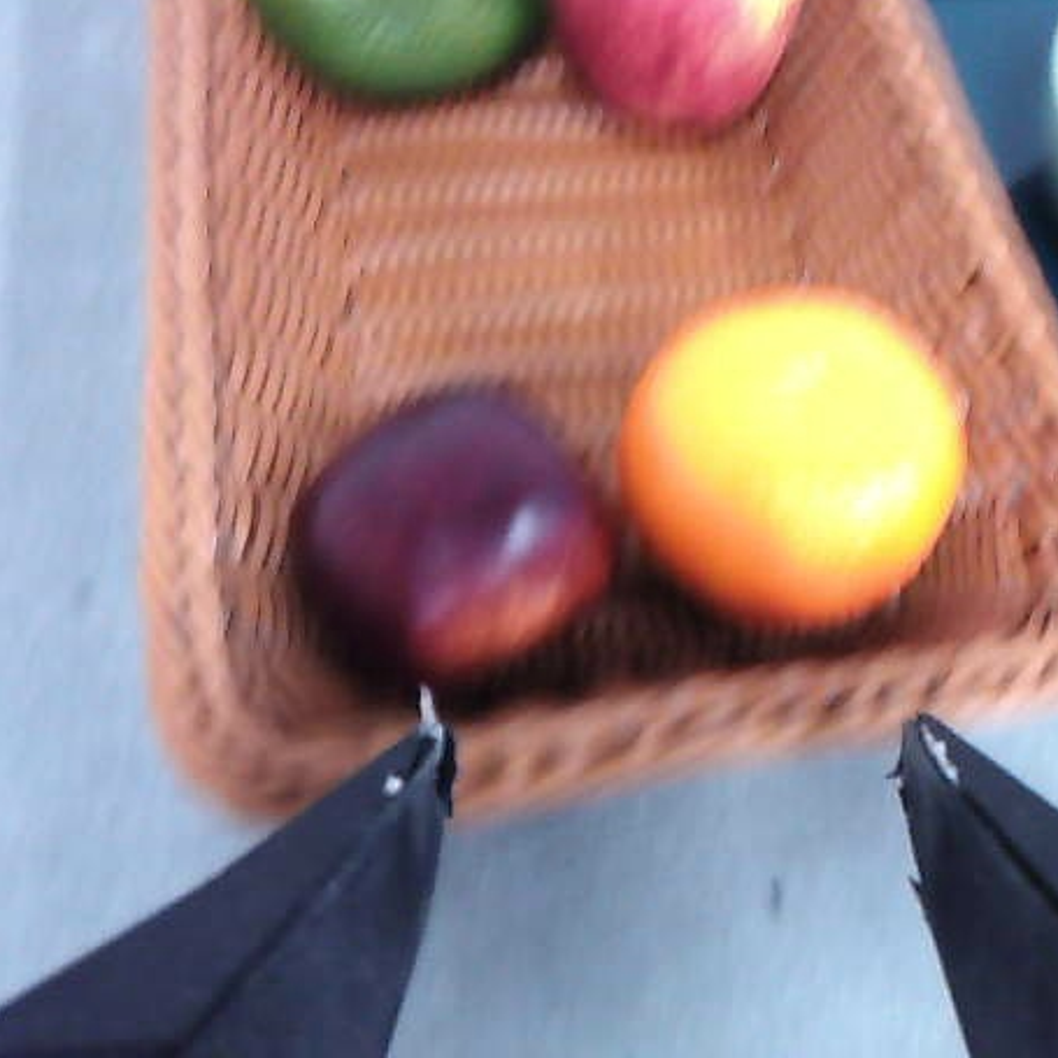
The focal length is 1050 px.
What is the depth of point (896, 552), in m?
0.22
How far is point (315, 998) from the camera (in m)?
0.09
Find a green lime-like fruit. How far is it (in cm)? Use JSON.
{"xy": [382, 17], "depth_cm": 28.6}
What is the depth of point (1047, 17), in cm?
38.7
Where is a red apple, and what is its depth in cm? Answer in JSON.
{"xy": [675, 29], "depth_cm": 28.3}
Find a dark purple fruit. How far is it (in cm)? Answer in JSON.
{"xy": [454, 535], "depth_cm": 20.4}
